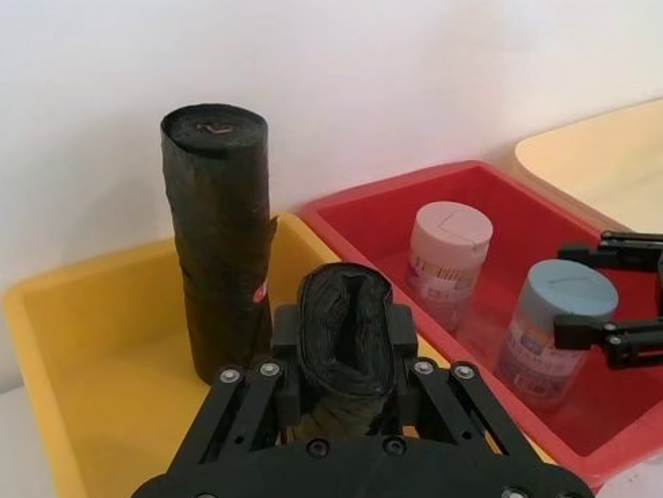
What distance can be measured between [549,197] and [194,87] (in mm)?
283

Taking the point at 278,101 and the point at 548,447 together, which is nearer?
the point at 548,447

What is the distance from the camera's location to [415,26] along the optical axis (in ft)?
1.198

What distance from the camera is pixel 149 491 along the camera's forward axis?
0.328 ft

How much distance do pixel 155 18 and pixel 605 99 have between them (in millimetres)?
487

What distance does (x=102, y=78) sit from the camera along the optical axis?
0.265 m

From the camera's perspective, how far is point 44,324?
306 millimetres

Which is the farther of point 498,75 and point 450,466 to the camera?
point 498,75

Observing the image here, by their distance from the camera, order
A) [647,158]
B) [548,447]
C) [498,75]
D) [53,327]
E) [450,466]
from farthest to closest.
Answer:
[647,158] > [498,75] > [53,327] > [548,447] > [450,466]

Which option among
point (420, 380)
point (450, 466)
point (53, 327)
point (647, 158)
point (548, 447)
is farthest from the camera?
point (647, 158)

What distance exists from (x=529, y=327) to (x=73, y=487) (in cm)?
24.7

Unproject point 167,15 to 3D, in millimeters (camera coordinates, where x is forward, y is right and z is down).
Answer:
(264, -80, -113)

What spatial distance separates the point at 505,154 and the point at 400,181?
0.141 m

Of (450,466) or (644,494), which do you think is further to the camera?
(644,494)

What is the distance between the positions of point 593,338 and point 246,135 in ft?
0.673

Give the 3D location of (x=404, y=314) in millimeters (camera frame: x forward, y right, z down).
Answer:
(165, 23, 20)

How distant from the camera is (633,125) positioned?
23.97 inches

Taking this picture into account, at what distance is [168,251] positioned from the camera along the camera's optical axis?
1.086 ft

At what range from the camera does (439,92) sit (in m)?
0.412

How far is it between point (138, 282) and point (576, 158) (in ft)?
1.501

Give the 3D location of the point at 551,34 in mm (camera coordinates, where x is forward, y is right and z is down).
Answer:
(464, 187, -182)

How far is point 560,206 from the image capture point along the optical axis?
413 millimetres

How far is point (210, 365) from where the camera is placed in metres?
0.322
